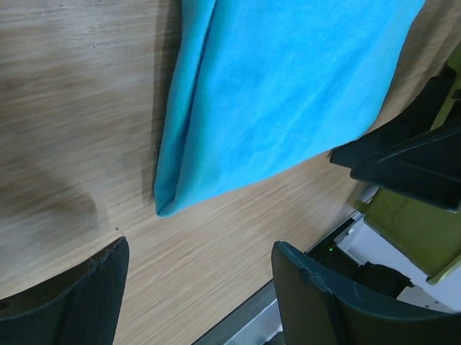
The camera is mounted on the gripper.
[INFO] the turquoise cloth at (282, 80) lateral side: Right
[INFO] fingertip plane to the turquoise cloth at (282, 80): 2.4 in
